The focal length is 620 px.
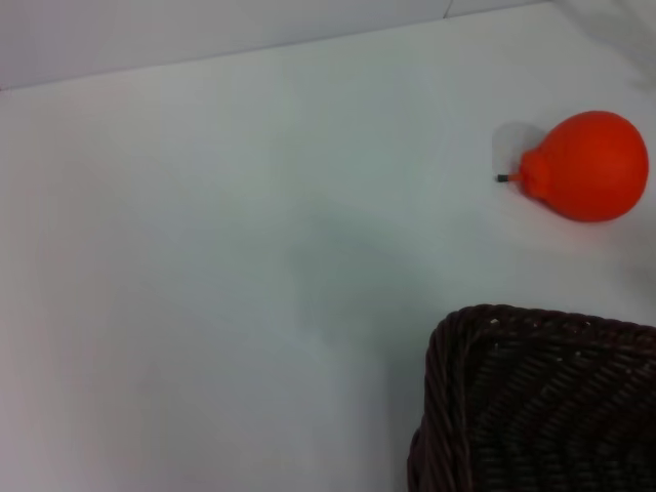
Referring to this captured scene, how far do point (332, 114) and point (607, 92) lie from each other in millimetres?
266

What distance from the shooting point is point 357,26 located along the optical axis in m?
0.523

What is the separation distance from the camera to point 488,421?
1.232 feet

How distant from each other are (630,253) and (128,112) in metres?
0.392

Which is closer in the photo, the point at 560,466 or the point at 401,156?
the point at 560,466

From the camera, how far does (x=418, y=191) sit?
0.473 metres

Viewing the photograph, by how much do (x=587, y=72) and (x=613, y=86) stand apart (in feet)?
0.087

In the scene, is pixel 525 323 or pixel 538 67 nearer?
pixel 525 323

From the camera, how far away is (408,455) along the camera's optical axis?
0.369m

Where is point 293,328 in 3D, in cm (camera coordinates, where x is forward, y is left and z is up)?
(39.8, 1.8, -5.1)

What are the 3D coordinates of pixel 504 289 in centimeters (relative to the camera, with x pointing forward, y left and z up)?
(44.4, -13.0, -2.9)

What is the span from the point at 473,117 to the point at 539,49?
0.125m

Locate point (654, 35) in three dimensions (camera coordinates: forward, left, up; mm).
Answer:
(635, -336, 216)

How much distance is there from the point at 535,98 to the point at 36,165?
16.00 inches

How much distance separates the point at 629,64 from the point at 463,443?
0.482 meters

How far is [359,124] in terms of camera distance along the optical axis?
49.5cm

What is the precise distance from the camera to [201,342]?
382 millimetres

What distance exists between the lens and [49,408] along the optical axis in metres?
0.348

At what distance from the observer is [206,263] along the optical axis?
16.08 inches

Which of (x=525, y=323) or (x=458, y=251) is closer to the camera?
(x=525, y=323)

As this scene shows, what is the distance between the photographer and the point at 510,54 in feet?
1.886
